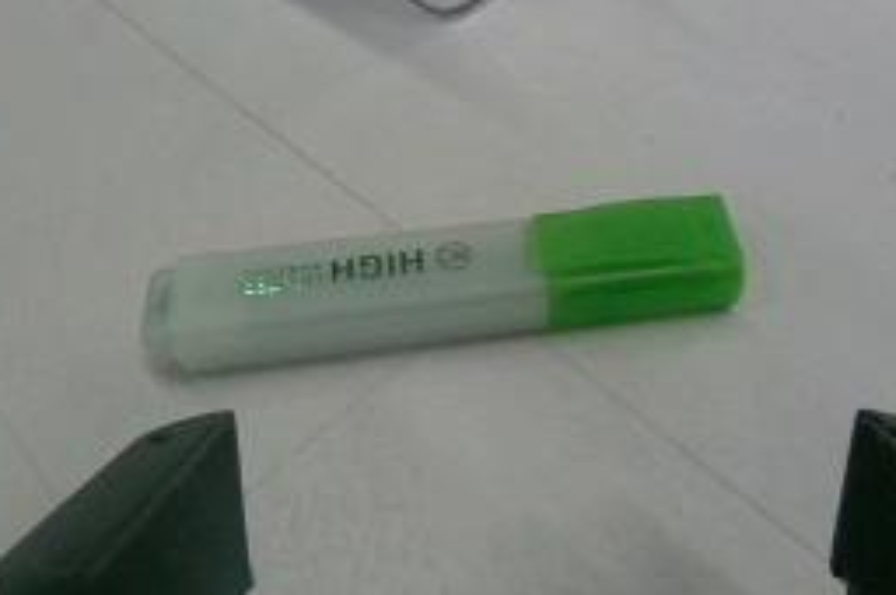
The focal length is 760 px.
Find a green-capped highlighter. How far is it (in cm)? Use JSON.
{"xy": [638, 260], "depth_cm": 15.1}
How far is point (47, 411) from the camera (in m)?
0.160
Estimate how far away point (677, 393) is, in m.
0.150
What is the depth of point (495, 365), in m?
0.157
